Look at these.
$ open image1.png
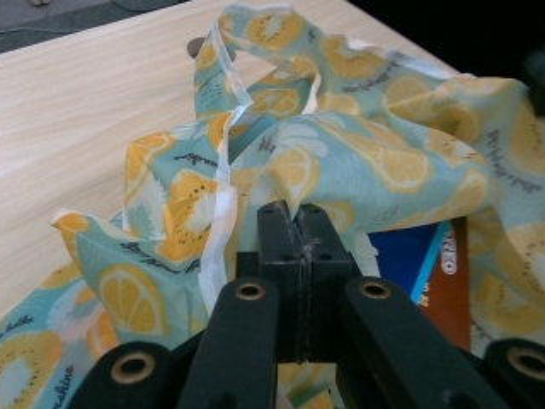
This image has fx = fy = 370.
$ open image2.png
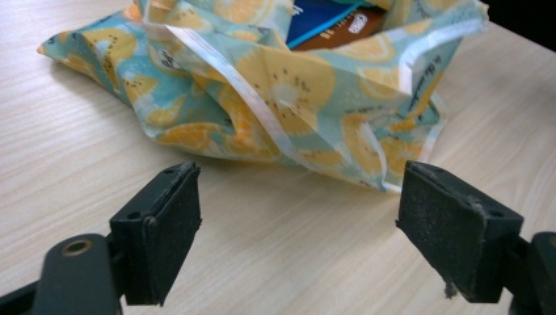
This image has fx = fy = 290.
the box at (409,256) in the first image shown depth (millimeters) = 207
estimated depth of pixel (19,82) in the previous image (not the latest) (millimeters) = 287
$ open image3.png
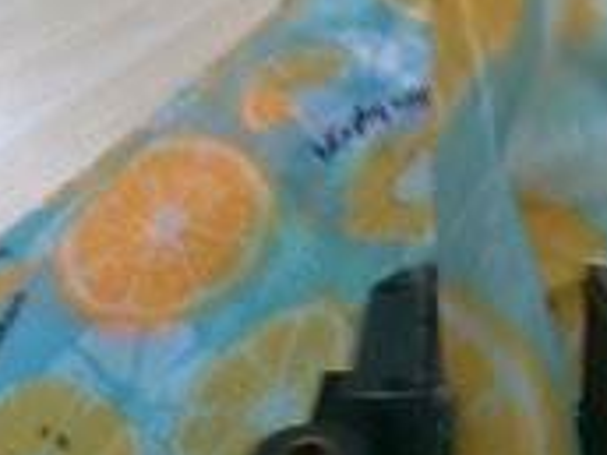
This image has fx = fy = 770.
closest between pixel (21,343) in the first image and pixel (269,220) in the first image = pixel (269,220) in the first image
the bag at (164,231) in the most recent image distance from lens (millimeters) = 188
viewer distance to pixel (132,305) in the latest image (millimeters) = 178
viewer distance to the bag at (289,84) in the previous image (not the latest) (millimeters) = 122
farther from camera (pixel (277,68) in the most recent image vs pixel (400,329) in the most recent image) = pixel (277,68) in the most recent image
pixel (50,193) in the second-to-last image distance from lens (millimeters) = 170
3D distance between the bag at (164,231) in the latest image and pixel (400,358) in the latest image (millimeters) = 114
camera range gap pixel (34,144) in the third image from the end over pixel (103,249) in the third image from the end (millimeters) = 136
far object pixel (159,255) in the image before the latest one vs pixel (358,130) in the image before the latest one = pixel (358,130) in the image before the latest one
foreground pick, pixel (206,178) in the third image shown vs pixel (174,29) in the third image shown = pixel (206,178) in the third image shown
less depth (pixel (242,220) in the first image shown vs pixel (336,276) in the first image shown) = pixel (336,276) in the first image shown
